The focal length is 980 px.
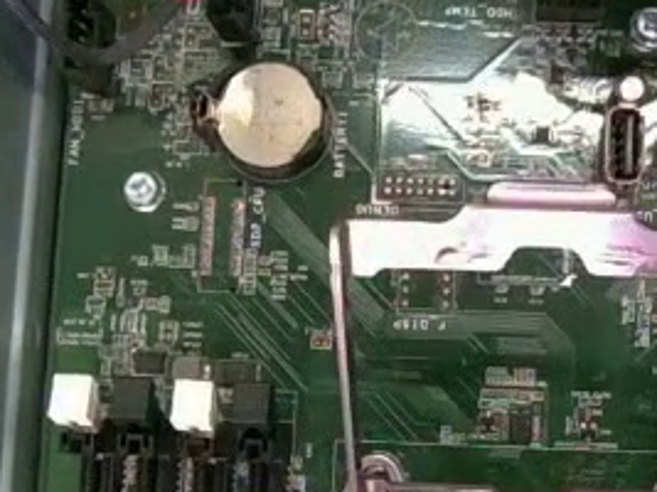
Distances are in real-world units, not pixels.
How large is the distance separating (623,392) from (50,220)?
0.367ft

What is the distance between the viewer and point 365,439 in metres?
0.179

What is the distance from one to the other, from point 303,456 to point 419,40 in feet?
0.268

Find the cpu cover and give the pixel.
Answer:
(542, 249)

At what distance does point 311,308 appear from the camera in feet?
0.607

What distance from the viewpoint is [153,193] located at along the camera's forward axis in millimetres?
193

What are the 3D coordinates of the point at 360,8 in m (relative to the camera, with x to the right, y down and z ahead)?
(0.007, -0.045, 0.195)

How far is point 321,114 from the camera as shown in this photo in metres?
0.185

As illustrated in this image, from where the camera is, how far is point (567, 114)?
0.184 meters

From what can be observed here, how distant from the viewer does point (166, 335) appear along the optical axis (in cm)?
18.9

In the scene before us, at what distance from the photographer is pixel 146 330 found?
0.190 meters

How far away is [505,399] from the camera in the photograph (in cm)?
17.6

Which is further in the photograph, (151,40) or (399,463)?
(151,40)

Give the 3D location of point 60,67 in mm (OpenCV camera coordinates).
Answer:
(-49, -33, 199)

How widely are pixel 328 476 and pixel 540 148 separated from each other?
7.3 cm

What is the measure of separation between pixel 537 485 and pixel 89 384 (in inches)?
3.13

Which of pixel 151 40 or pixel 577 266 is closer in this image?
pixel 577 266
